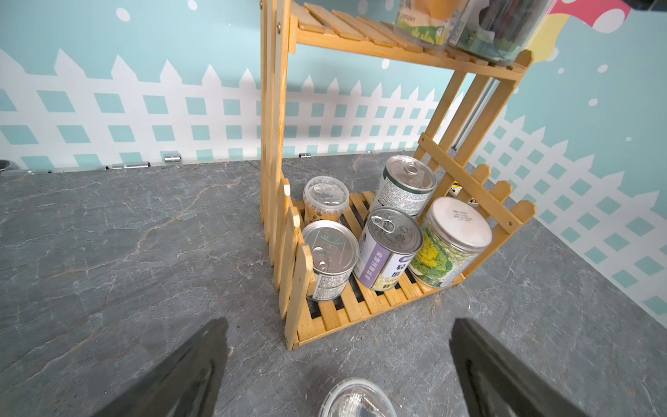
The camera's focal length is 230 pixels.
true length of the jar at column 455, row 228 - 0.124 m
